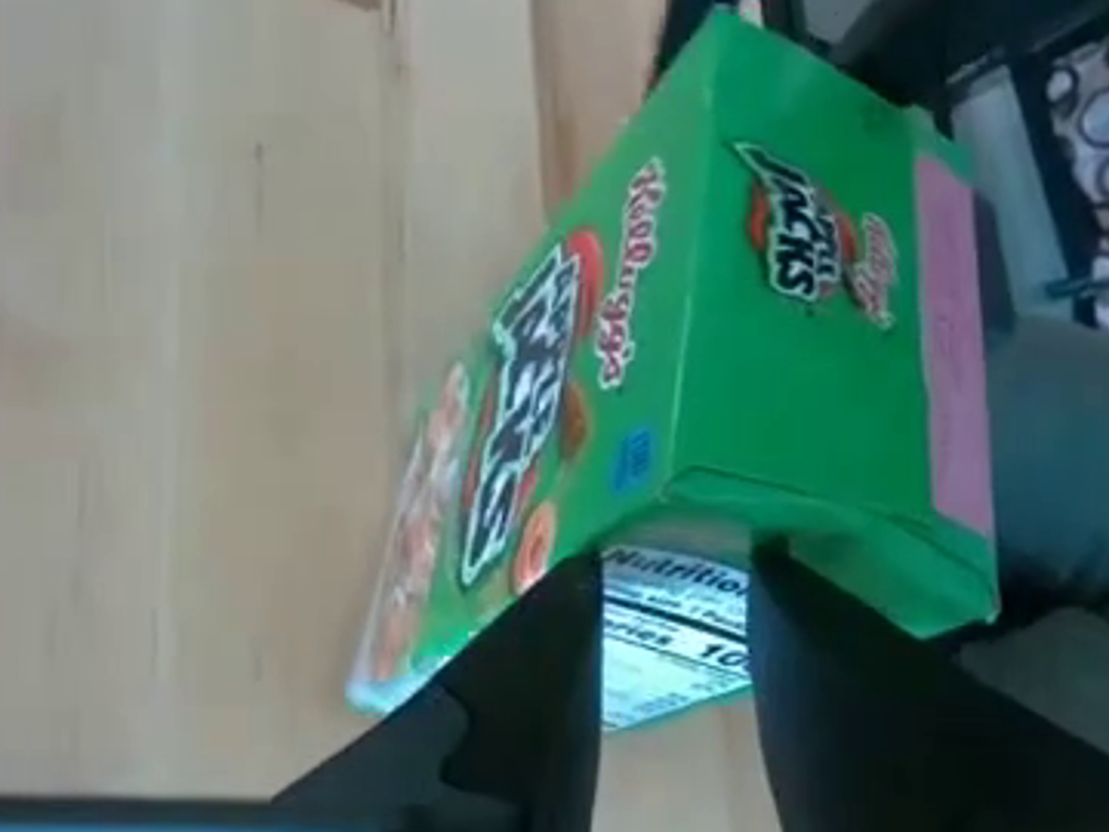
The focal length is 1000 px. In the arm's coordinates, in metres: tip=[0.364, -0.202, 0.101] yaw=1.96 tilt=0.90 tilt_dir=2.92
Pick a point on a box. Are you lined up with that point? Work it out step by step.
Box: pixel (710, 395)
Where the gripper would land if lowered straight down: (663, 611)
Offset right in the picture ≈ -0.007 m (as if seen from straight overhead; perspective puts the point's pixel right of the landing spot)
Offset up in the picture ≈ 0.019 m
Picture right, in the arm's axes = (cos(yaw), sin(yaw)) = (cos(1.96), sin(1.96)) = (-0.379, 0.925)
Picture up, in the arm's axes = (-sin(yaw), cos(yaw)) = (-0.925, -0.379)
Move = offset right · picture right + offset up · picture up = -0.007 · (-0.379, 0.925) + 0.019 · (-0.925, -0.379) = (-0.015, -0.014) m
Goal = tip + move = (0.364, -0.202) + (-0.015, -0.014) = (0.349, -0.216) m
Distance to move = √((-0.015)² + (-0.014)²) = 0.021 m
Lined up (within 0.02 m)? 0.021 ≥ 0.02, so no
